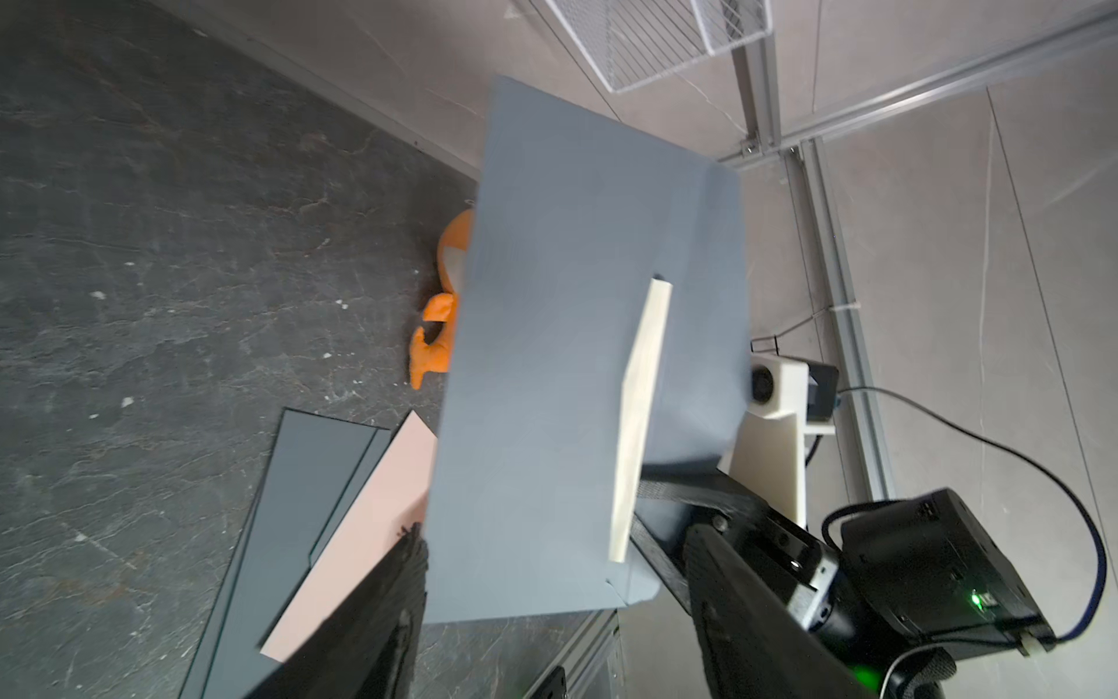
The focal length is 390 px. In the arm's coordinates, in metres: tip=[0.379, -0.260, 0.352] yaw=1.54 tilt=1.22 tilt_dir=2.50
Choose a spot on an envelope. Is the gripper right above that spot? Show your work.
Envelope: pixel (545, 394)
Going straight down, the gripper lands at: (134, 529)
Error right in the picture ≈ 0.047 m
Error up in the picture ≈ 0.054 m
Picture right, in the arm's axes = (cos(yaw), sin(yaw)) = (cos(1.54), sin(1.54)) = (0.031, 1.000)
Picture up, in the arm's axes = (-sin(yaw), cos(yaw)) = (-1.000, 0.031)
Move = error right × picture right + error up × picture up = 0.047 × (0.031, 1.000) + 0.054 × (-1.000, 0.031) = (-0.053, 0.049) m
Target = tip + move = (0.379, -0.260) + (-0.053, 0.049) = (0.326, -0.211) m
Length of the move = √((-0.053)² + 0.049²) = 0.072 m
Lined up (within 0.02 m)? 0.072 ≥ 0.02, so no
